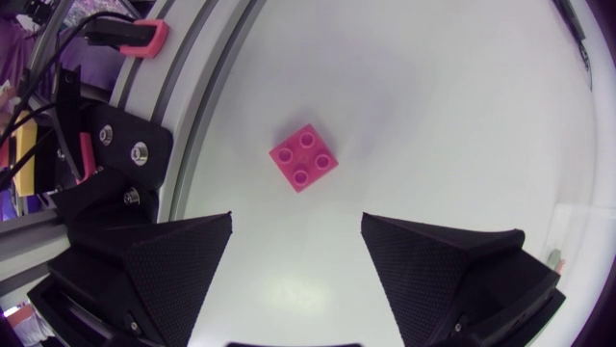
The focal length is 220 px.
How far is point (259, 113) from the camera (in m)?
0.15
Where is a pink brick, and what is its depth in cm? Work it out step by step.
Position in the image: (303, 157)
Endpoints: (288, 136), (317, 178)
Span in pixels = sqrt((317 - 288)^2 + (178 - 136)^2) = 51 px
True span: about 3.2 cm
Distance from the camera = focal length * true span / span in pixels = 220 * 3.2 / 51 = 13.8 cm
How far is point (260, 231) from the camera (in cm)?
15.7
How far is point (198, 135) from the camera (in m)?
0.14
